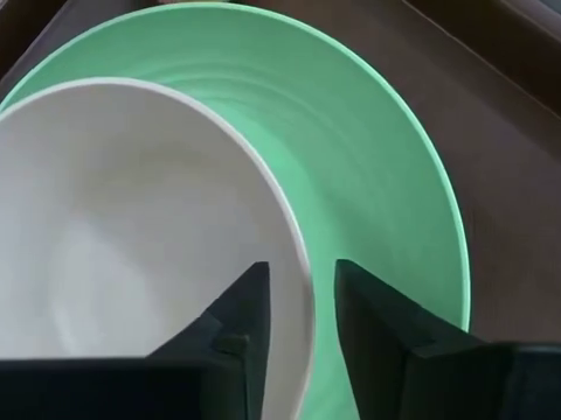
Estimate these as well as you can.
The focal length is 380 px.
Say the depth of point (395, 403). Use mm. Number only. 66
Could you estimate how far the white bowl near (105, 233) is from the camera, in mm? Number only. 191
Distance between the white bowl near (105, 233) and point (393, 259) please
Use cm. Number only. 14.1
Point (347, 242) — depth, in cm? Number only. 18.0
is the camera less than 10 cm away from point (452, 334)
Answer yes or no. yes
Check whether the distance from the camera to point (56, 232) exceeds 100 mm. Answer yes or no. yes
